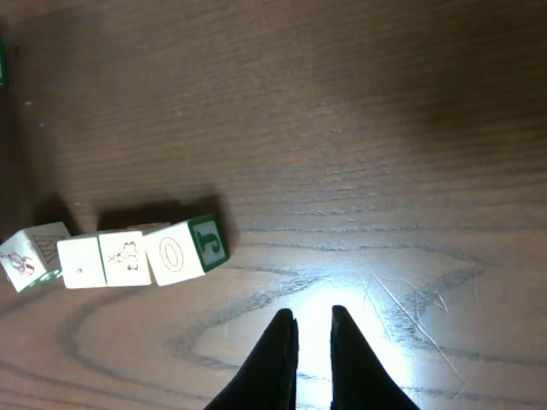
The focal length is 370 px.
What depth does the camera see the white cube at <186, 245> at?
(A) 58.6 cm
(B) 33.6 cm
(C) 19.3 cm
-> (C) 19.3 cm
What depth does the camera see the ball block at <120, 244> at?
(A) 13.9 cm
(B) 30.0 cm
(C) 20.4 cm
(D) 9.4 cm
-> (C) 20.4 cm
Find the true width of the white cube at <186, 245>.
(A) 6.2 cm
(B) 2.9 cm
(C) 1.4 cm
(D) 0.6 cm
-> (B) 2.9 cm
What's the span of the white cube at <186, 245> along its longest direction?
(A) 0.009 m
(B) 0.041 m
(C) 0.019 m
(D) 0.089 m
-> (B) 0.041 m
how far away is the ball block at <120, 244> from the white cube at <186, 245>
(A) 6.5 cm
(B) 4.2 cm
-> (B) 4.2 cm
